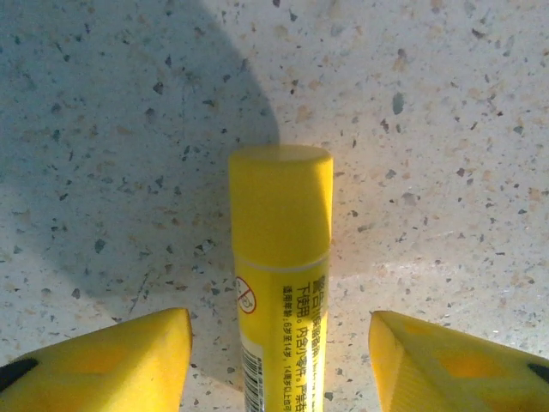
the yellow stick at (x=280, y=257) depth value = 77 mm
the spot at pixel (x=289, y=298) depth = 80 mm
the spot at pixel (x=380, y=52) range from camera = 87 mm
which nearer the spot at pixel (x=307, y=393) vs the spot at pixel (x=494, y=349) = The spot at pixel (x=494, y=349)
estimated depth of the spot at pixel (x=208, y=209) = 98 mm
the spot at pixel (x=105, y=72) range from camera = 84 mm
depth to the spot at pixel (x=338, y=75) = 88 mm
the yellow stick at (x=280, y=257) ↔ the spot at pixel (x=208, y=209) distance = 31 mm
